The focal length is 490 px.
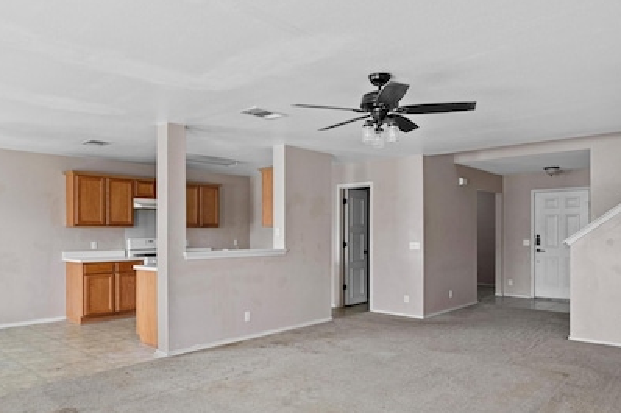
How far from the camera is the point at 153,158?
7449 mm

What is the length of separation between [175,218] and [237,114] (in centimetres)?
127

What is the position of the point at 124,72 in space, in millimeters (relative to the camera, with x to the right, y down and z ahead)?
(-1299, -926, 3459)

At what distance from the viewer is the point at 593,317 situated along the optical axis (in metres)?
5.55

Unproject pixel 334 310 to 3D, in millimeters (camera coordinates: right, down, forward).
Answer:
(375, 1643, 7602)

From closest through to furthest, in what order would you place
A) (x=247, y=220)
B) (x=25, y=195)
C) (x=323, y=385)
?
(x=323, y=385), (x=25, y=195), (x=247, y=220)

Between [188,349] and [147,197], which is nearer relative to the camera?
[188,349]

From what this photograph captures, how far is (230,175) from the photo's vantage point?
9262 mm

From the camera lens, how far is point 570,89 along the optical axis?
3.97 meters

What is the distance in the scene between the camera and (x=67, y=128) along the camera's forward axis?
525 cm

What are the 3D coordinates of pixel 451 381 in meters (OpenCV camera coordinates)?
(1.18, 1.47, 4.07)

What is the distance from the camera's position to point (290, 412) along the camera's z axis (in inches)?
133

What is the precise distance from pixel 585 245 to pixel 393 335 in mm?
2422

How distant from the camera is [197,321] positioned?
5212 millimetres

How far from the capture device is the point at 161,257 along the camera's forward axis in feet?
16.3

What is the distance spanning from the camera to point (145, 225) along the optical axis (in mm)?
7836

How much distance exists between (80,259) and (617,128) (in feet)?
22.3

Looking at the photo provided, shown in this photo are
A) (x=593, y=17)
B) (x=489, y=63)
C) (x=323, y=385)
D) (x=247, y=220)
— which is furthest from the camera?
(x=247, y=220)

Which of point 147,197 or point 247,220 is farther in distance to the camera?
point 247,220

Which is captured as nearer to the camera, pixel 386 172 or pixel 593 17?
pixel 593 17

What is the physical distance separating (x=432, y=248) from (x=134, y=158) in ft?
15.2

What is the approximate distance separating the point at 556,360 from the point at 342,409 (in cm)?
251

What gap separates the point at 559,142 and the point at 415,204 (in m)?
1.98
